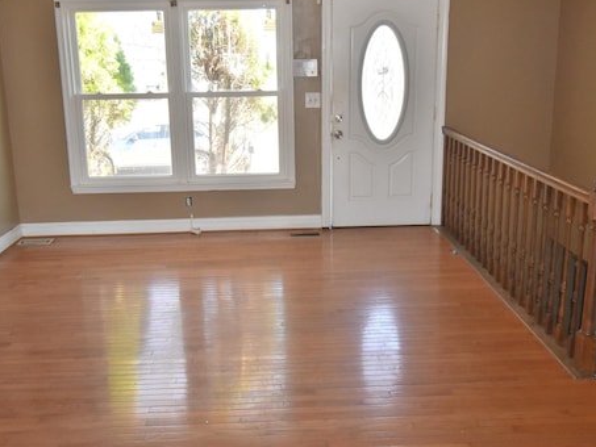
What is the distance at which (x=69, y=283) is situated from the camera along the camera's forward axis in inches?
167

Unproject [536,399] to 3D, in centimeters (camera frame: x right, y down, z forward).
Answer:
(103, 76, 266)

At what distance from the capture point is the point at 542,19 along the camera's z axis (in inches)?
206

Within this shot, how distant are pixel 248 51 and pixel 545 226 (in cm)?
301

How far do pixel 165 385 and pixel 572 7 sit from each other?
14.4 ft

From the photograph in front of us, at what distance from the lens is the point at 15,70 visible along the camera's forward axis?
5.13 m

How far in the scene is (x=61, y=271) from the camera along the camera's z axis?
14.7ft

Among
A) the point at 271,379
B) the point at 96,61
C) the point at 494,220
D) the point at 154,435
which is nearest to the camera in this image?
the point at 154,435

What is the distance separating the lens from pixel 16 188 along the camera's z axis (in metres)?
5.33

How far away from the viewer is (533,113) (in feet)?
17.8

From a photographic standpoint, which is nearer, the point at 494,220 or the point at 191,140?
the point at 494,220

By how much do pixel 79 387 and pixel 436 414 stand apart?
160cm

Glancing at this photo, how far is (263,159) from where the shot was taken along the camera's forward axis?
5.43m

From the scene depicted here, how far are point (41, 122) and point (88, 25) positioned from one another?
919 mm

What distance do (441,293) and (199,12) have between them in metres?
3.06

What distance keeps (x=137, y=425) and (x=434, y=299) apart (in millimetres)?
2051

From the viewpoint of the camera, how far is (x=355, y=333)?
336cm

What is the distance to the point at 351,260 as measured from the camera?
15.2 ft

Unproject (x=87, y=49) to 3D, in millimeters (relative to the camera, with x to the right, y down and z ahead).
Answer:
(-1770, -1465, 5149)

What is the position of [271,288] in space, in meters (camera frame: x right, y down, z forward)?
(-0.17, 0.43, 4.06)

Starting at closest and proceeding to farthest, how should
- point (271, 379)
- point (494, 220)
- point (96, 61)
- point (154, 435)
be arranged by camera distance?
point (154, 435) → point (271, 379) → point (494, 220) → point (96, 61)

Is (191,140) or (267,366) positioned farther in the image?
(191,140)
